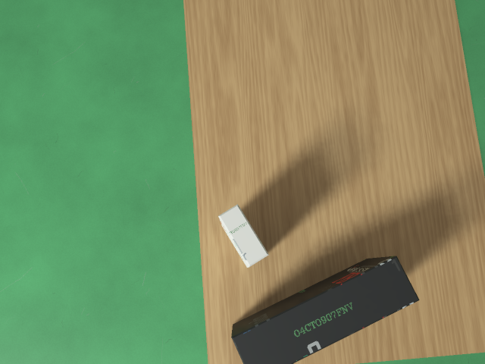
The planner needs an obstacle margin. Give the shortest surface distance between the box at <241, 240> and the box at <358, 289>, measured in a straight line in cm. approximately 3.1 centimetres
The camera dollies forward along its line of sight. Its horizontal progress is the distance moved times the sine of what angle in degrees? approximately 10°
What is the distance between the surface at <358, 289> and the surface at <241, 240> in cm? approximately 7.3 centimetres
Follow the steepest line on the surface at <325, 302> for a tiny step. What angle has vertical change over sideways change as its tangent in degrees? approximately 0°
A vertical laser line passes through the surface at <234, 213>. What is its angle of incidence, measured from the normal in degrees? approximately 1°
